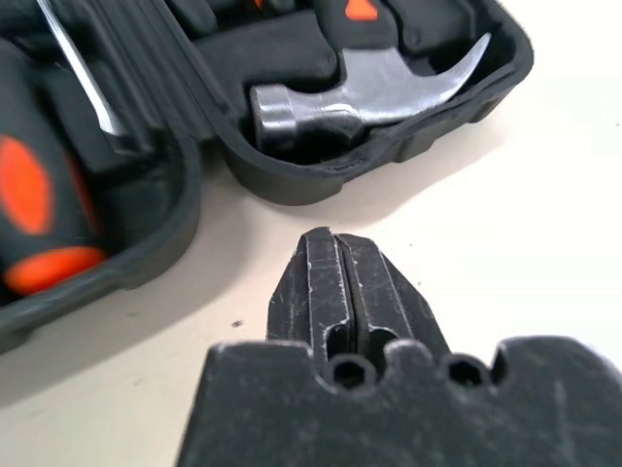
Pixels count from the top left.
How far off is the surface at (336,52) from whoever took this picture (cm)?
15.7 centimeters
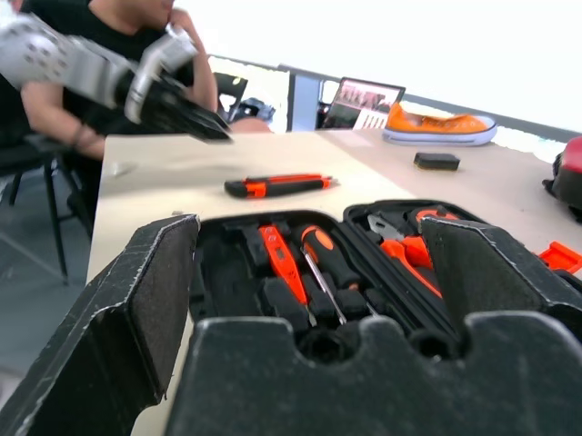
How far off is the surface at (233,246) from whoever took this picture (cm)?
32.9 centimeters
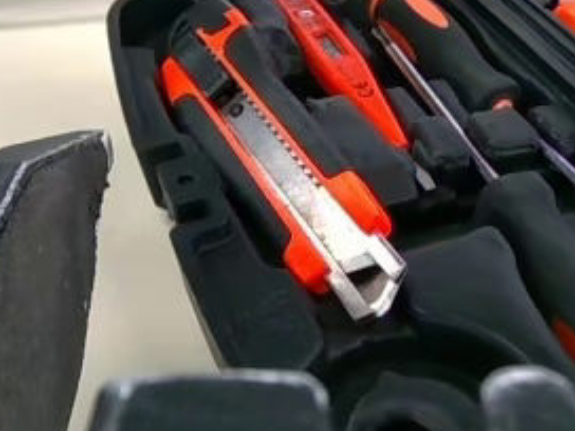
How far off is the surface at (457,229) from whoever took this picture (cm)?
25.4 centimeters
